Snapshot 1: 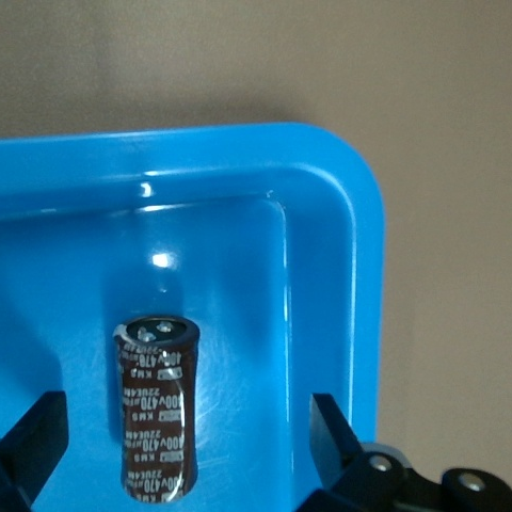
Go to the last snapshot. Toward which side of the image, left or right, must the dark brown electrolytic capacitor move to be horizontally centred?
Right
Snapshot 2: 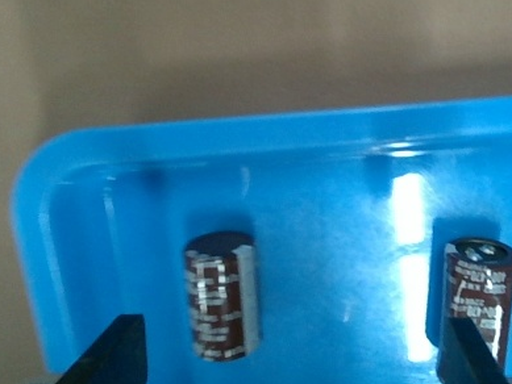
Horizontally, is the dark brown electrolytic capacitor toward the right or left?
Right
